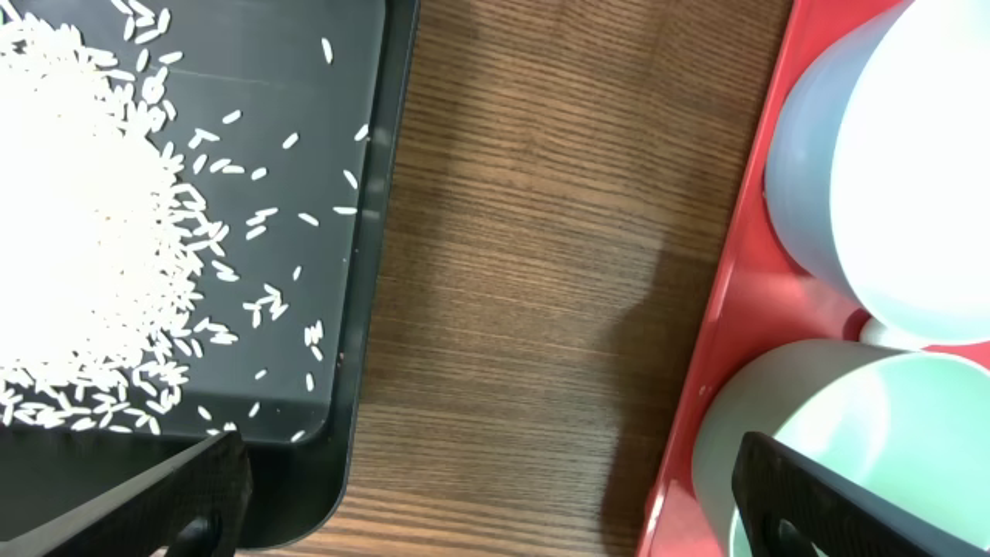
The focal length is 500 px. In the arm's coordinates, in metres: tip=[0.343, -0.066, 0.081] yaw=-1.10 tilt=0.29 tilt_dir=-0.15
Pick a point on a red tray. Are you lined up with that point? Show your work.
Red tray: pixel (775, 308)
Going straight down, the gripper lands at: (449, 317)
Gap right in the picture ≈ 0.134 m
Gap up in the picture ≈ -0.001 m
Picture right, in the arm's axes = (cos(yaw), sin(yaw)) = (cos(-1.10), sin(-1.10)) = (0.454, -0.891)
Picture up, in the arm's axes = (-sin(yaw), cos(yaw)) = (0.891, 0.454)
Move = gap right × picture right + gap up × picture up = 0.134 × (0.454, -0.891) + (-0.001) × (0.891, 0.454) = (0.060, -0.120) m
New position = tip + move = (0.343, -0.066) + (0.060, -0.120) = (0.403, -0.186) m
Distance to move = √(0.060² + (-0.120)²) = 0.134 m
Lined up (within 0.02 m)? 0.134 ≥ 0.02, so no
